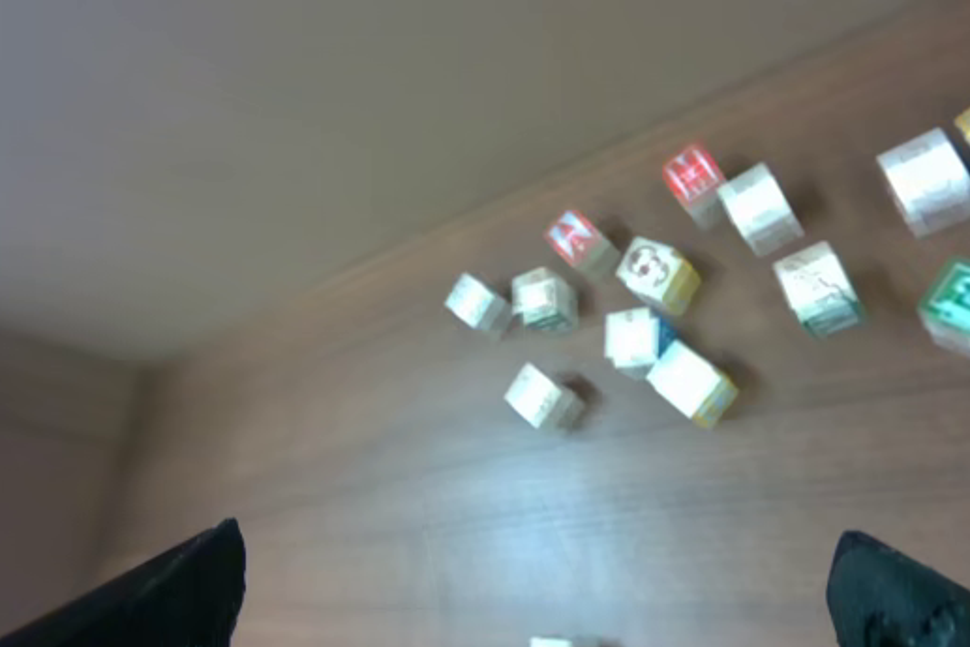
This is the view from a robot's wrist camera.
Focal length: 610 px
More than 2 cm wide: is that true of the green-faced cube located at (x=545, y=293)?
yes
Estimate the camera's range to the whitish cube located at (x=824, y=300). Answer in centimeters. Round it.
31 cm
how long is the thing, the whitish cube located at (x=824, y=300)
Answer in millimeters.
47 mm
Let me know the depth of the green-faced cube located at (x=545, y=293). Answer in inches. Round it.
17 in
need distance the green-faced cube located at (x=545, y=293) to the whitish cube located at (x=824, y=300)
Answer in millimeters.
183 mm
